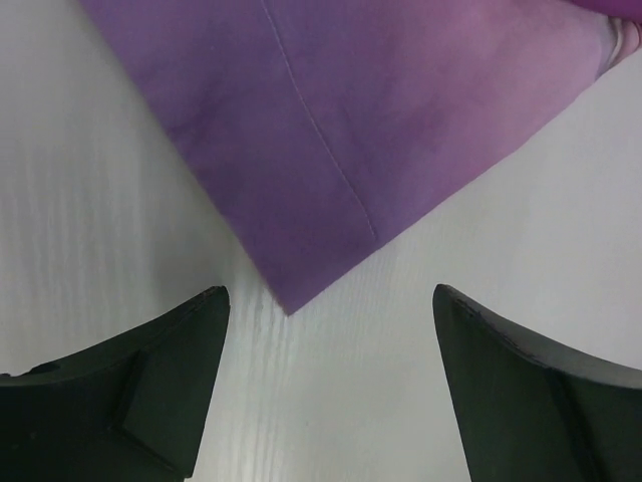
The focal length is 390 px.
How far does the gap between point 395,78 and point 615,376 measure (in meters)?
0.127

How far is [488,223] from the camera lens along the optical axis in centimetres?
20.0

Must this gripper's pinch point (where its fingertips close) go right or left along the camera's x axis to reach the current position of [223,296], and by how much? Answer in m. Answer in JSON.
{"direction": "left", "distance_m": 0.038}

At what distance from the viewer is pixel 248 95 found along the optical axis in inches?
5.19

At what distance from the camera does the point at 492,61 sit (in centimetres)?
17.3

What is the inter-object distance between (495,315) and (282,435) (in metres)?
0.120

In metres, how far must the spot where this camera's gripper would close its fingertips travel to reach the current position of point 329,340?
0.035

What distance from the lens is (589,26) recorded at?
0.194 meters

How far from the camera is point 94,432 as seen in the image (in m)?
0.066

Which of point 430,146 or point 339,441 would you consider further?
point 339,441

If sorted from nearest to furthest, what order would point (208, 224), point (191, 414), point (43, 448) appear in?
point (43, 448), point (191, 414), point (208, 224)

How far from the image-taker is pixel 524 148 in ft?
0.645

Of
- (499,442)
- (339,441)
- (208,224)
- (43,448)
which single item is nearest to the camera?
(43,448)

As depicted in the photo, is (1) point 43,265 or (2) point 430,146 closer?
(1) point 43,265

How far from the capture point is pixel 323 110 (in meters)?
0.145

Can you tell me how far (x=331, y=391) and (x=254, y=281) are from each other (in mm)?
71

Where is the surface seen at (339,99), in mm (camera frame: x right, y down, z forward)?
(5, -53, 147)

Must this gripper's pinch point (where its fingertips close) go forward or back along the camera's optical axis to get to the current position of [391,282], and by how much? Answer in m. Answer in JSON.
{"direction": "forward", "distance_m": 0.032}

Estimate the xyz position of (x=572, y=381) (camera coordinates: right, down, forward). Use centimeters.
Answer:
(3.9, 2.2, 6.1)

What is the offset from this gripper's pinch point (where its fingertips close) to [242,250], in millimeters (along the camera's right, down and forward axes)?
(-32, -16, -4)

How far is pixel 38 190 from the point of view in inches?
4.46

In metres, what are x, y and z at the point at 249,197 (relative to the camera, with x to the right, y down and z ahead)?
(-0.028, -0.016, 0.142)

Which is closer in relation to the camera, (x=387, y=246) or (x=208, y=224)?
(x=208, y=224)

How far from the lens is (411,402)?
0.696ft

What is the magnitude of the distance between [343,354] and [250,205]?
0.083m

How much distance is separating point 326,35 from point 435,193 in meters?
0.082

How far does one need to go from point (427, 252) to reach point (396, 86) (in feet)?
0.250
